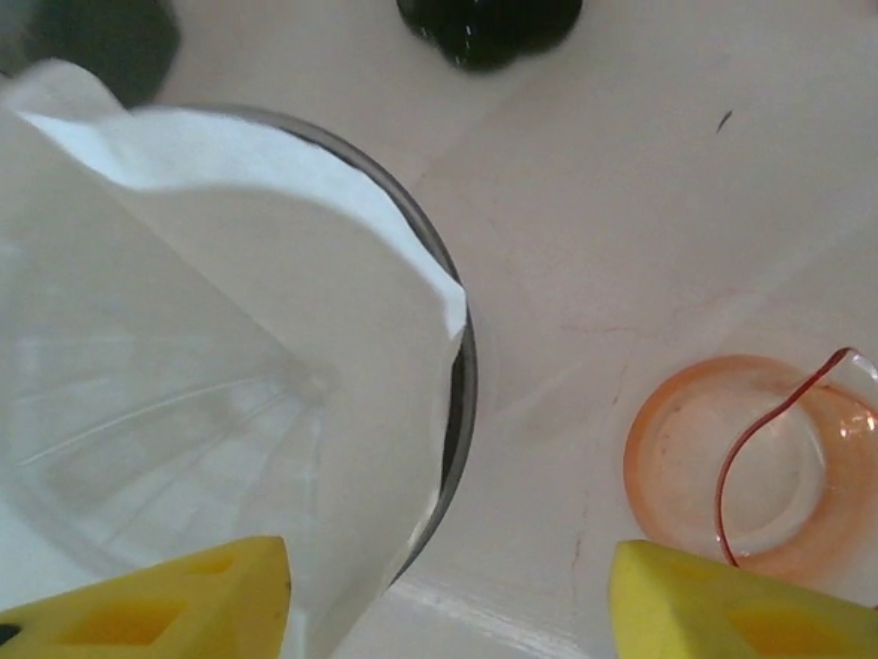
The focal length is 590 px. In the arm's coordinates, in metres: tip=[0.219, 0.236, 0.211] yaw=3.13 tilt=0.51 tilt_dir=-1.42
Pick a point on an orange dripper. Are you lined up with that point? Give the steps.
Orange dripper: pixel (750, 477)
Going straight down, the gripper lands at: (482, 439)
Offset right in the image ≈ 0.128 m
Offset up in the image ≈ -0.017 m
Image right, in the arm's axes = (cos(yaw), sin(yaw)) = (cos(3.13), sin(3.13)) = (-1.000, 0.012)
Image up, in the arm's axes = (-sin(yaw), cos(yaw)) = (-0.012, -1.000)
Move = offset right * image right + offset up * image up = 0.128 * (-1.000, 0.012) + (-0.017) * (-0.012, -1.000) = (-0.128, 0.019) m
Target = tip + move = (0.219, 0.236) + (-0.128, 0.019) = (0.091, 0.255) m
Distance to move = sqrt((-0.128)^2 + 0.019^2) = 0.129 m
Lined up (within 0.02 m)? 0.129 >= 0.02, so no
